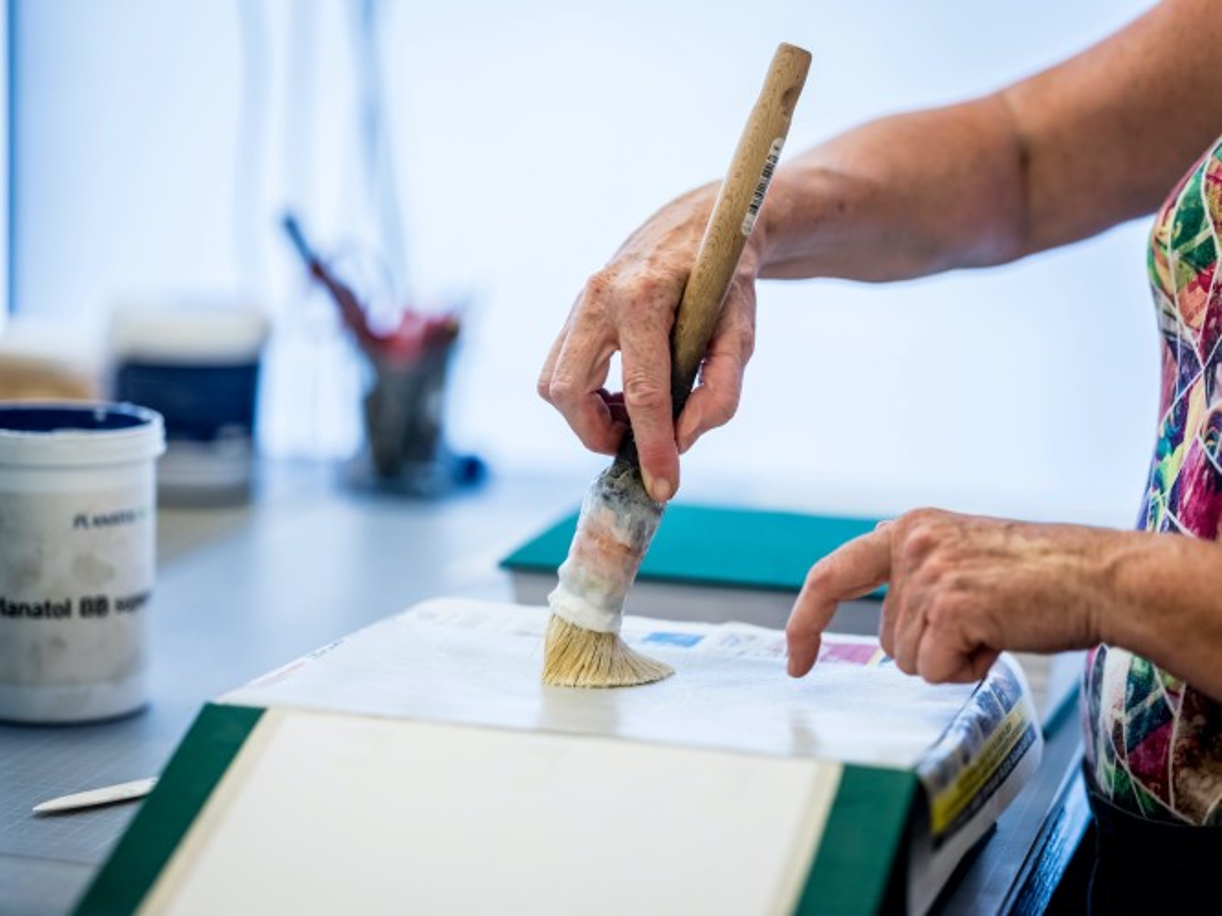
What's the distance between the paintbrush @ (620, 484) and the bucket lid @ (187, 332)? No need to be exact.
66 centimeters.
Distance from camera: which is greater, the bucket lid @ (187, 332) or the paintbrush @ (620, 484)?
The bucket lid.
Compare the paintbrush @ (620, 484) with the bucket lid @ (187, 332) and say which is bigger.
The paintbrush.
